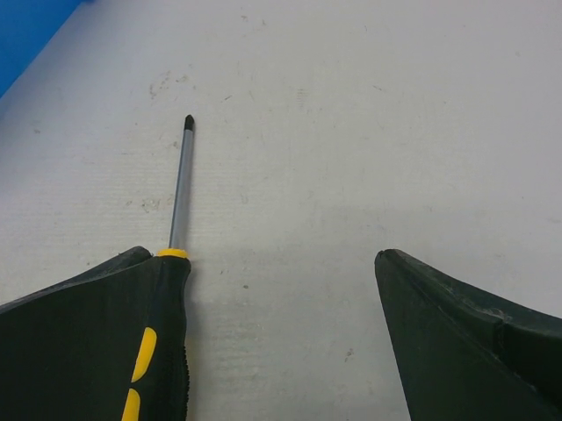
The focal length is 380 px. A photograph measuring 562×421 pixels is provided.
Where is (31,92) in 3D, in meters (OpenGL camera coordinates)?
(-0.174, 0.082, -0.259)

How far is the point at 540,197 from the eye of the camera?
0.237 meters

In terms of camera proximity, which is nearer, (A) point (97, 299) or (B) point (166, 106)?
(A) point (97, 299)

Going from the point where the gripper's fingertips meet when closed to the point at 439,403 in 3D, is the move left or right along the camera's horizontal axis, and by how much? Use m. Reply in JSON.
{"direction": "right", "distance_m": 0.047}

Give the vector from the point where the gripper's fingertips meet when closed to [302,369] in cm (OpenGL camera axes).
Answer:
(1.7, -6.1, -4.0)

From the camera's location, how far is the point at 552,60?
289 mm

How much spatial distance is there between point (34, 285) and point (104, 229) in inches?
1.82

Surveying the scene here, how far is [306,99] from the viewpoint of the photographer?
264 millimetres

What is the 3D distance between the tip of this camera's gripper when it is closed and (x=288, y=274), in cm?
6.4

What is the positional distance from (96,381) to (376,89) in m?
0.244

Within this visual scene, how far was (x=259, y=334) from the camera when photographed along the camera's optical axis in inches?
7.70

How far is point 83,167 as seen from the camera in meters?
0.235

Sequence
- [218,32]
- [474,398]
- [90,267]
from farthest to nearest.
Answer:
[218,32] → [90,267] → [474,398]

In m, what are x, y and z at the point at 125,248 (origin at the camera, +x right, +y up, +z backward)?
(-0.088, -0.022, -0.213)

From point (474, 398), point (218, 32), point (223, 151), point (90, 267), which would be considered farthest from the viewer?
point (218, 32)

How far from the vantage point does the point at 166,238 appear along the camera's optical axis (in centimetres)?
21.7

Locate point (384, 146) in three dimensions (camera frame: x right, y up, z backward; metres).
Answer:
(0.067, 0.042, -0.250)

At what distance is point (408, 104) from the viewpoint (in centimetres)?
26.6

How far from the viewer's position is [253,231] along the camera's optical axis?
0.220 metres

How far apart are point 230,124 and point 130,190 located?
0.077 m

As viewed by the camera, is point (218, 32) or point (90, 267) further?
point (218, 32)

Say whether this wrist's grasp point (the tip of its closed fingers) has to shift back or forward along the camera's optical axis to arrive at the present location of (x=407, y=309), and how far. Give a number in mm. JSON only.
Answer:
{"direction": "back", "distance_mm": 29}

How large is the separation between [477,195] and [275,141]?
0.130 meters

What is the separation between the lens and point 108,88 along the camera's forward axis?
0.263 metres

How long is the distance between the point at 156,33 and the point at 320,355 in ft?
0.843

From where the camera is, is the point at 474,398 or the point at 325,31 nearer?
the point at 474,398
